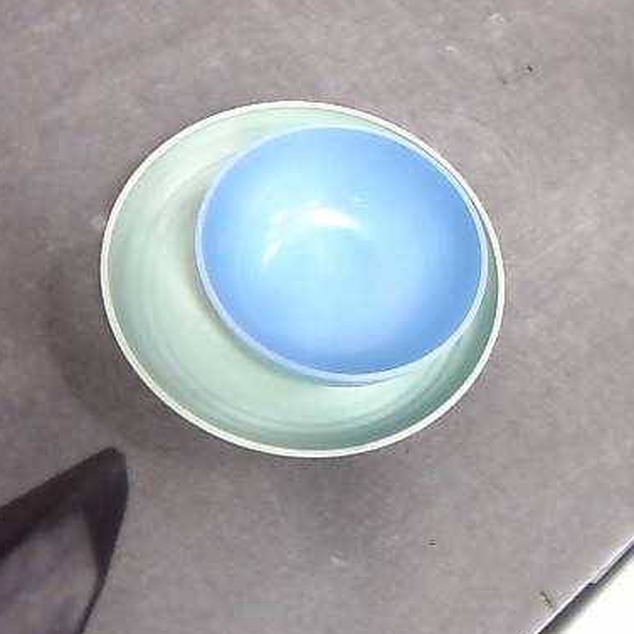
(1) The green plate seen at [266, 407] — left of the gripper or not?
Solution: yes
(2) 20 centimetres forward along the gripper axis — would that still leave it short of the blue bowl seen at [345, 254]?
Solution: yes
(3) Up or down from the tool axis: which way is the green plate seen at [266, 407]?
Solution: down
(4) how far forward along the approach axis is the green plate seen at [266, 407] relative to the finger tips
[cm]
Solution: 20.0 centimetres
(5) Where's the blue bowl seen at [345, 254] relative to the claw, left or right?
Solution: left
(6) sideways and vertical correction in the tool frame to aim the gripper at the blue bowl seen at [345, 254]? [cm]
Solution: left: 3.4 centimetres; down: 5.8 centimetres
